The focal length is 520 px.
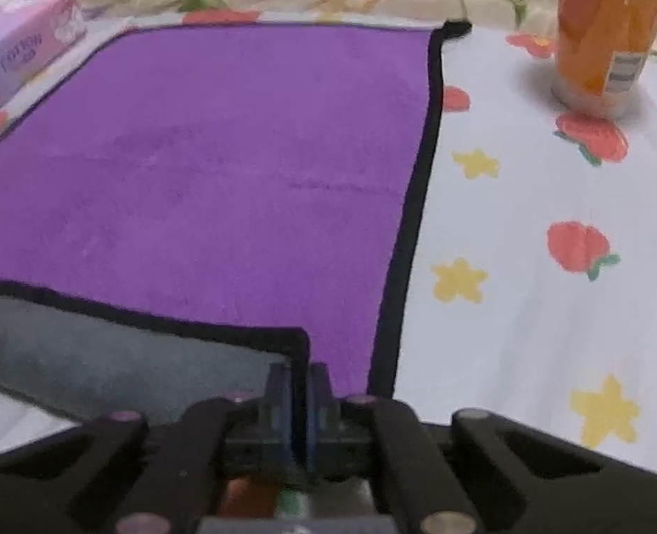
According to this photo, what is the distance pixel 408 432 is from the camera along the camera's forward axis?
0.086 m

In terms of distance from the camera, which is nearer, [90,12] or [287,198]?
[287,198]

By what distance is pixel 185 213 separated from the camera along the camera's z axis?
24.4cm

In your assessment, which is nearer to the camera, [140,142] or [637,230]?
[637,230]

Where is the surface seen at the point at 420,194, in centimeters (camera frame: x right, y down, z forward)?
(4.4, -3.4, 24.2)

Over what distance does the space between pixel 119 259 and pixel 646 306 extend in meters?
0.237

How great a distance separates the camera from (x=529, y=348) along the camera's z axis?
188 mm

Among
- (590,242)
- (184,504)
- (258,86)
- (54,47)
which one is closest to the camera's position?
(184,504)

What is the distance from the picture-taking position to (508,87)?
31.0 cm

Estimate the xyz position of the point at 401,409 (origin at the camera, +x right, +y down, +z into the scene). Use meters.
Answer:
(0.014, 0.028, 0.097)

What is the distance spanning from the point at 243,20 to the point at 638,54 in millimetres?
308

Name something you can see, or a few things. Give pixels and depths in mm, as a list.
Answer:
- orange lidded cup (611, 3): 227 mm

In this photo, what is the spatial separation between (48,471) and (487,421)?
2.97 inches

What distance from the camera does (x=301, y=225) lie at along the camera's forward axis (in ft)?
0.765

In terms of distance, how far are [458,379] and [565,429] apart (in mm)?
44

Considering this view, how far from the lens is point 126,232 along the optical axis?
0.782ft

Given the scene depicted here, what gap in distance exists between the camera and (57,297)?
0.673 ft

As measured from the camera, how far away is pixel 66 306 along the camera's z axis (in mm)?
201
